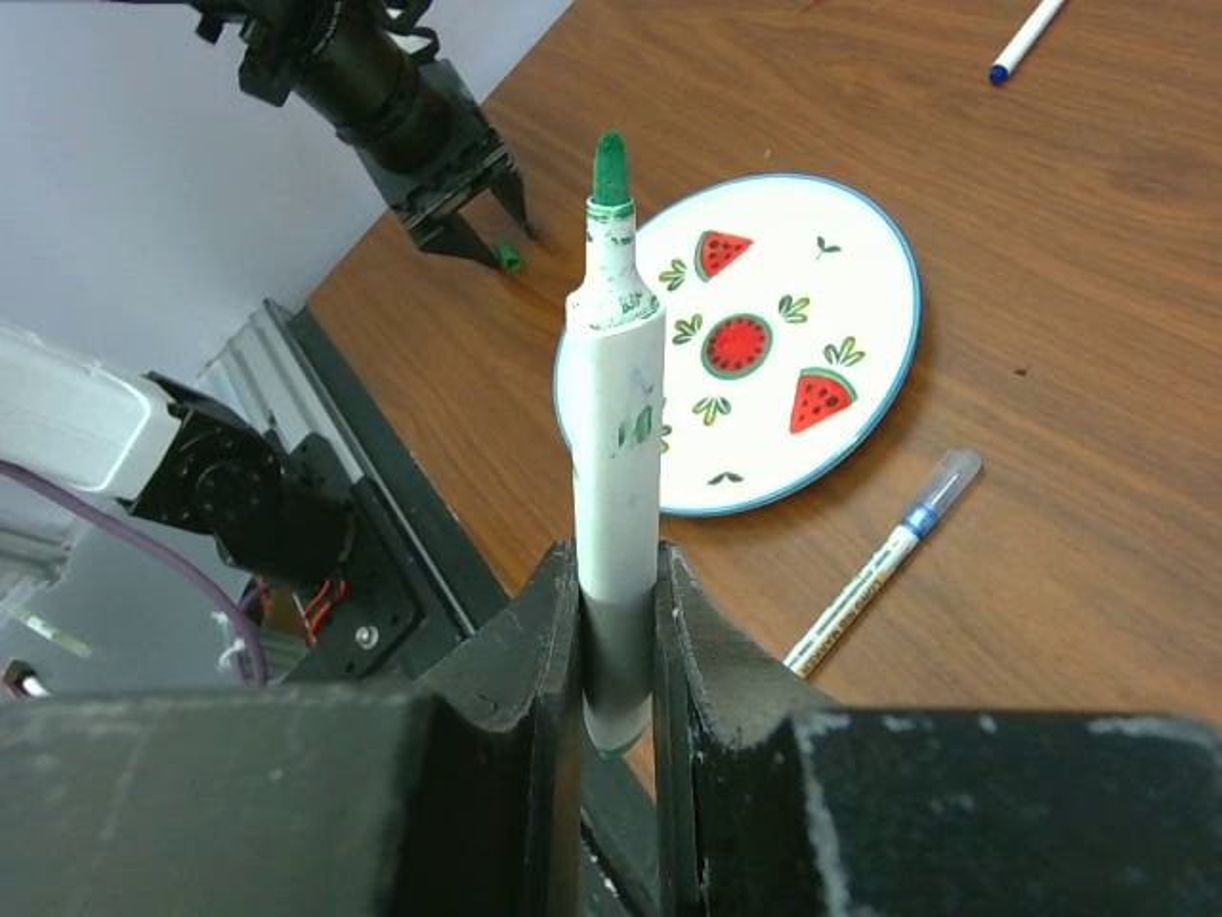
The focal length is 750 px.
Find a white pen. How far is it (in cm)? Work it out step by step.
Pixel: (613, 421)
Opposite edges: (566, 441), (659, 443)
Span in the image = √((659 - 566)² + (443 - 441)²) = 93 px
Physical span ≈ 1.3 cm
Depth = focal length · physical span / span in the image = 750 · 1.3 / 93 = 10.5 cm
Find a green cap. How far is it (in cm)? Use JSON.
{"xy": [508, 255], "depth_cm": 53.4}
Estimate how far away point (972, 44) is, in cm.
42.0
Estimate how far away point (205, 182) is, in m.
0.594
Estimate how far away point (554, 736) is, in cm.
7.6
